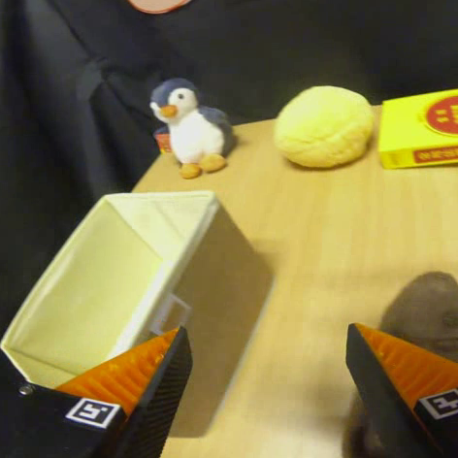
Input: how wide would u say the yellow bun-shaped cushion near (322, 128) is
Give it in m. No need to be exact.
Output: roughly 0.16 m
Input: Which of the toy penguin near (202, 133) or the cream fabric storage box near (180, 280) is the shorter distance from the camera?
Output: The cream fabric storage box.
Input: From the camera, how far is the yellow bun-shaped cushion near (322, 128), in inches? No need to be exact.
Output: Roughly 19 in from the viewpoint.
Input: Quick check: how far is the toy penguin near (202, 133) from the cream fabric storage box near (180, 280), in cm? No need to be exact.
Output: Close to 44 cm.
